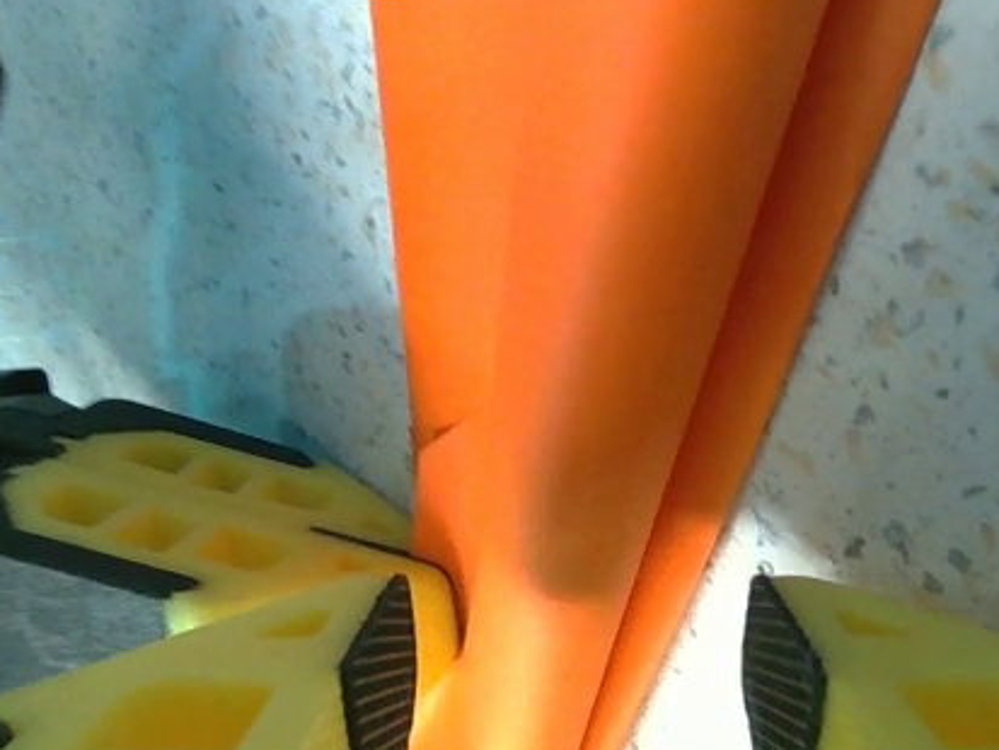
Is the orange paper at x=634, y=134 positioned less than 0.078 meters from the arm's fingertips?

Yes

